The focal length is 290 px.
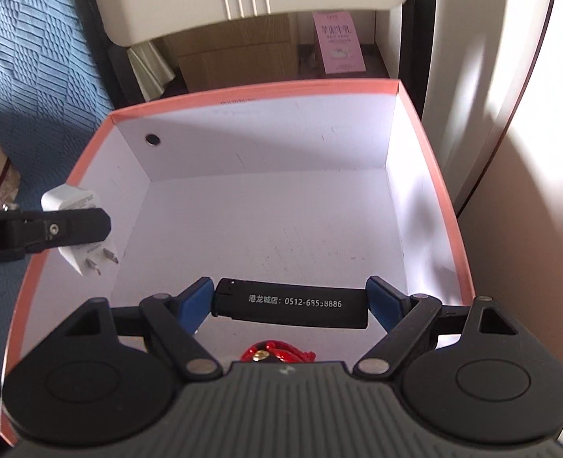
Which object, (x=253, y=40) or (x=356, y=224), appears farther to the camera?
(x=253, y=40)

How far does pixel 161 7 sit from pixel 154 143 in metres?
0.150

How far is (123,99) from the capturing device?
0.259 metres

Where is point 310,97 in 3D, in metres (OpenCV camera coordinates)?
(0.026, -0.118, 0.240)

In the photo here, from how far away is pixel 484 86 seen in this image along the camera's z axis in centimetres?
27.3

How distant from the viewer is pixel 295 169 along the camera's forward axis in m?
0.317

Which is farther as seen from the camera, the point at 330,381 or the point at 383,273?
the point at 383,273

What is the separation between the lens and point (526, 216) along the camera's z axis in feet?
0.781

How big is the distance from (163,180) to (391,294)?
313 mm

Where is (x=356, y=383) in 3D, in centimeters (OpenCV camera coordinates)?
(1.5, 3.2, 5.2)

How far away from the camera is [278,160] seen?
0.308 meters

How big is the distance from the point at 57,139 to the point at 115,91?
0.202 meters

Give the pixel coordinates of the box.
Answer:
(421, 188)

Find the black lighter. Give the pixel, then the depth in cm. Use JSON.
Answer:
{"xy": [290, 303], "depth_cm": 12.6}

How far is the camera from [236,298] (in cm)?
12.8

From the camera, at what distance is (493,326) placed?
6.9 centimetres

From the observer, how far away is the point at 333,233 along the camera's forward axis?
276mm

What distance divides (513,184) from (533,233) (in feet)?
0.221

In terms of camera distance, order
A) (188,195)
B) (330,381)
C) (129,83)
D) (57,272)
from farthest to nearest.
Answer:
(188,195) > (129,83) > (57,272) > (330,381)
